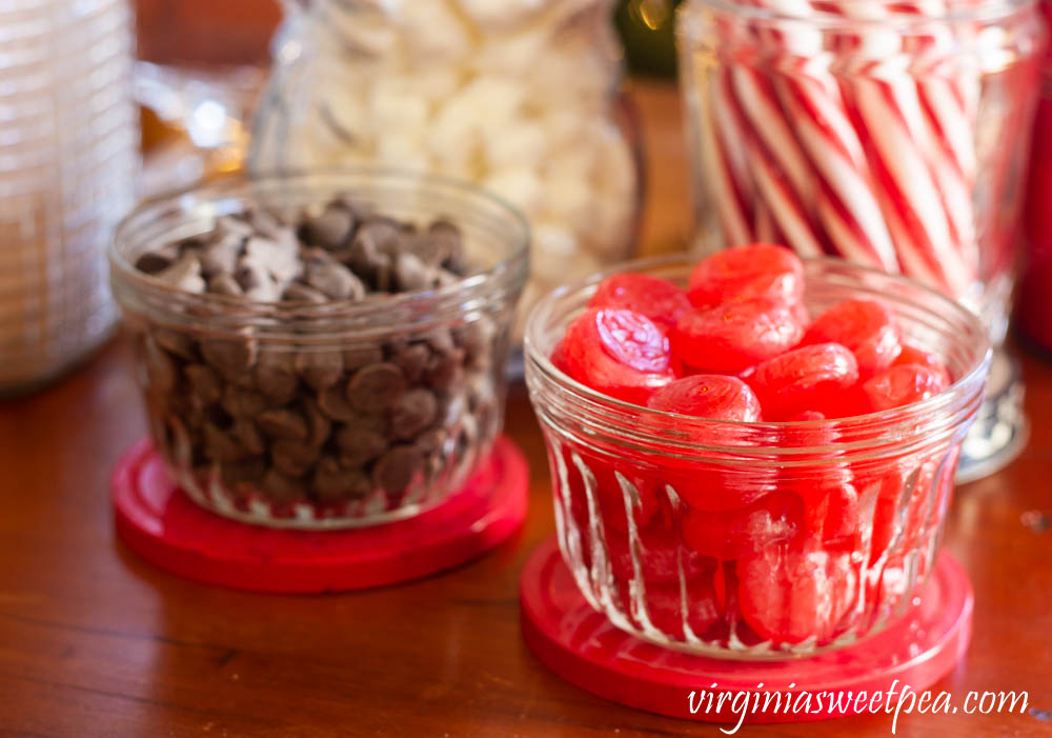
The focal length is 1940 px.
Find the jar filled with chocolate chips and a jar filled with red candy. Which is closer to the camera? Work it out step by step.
Jar filled with chocolate chips: pixel (322, 340), depth: about 46.3 cm
Jar filled with red candy: pixel (753, 443), depth: about 40.1 cm
Depths: 40.1 < 46.3
Closer to the camera: jar filled with red candy
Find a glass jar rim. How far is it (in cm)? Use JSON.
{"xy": [739, 429], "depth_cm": 40.1}
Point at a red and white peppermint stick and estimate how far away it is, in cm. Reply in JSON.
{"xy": [908, 186], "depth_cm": 49.5}
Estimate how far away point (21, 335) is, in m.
0.558
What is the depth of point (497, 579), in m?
0.483
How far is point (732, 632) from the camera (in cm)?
42.3
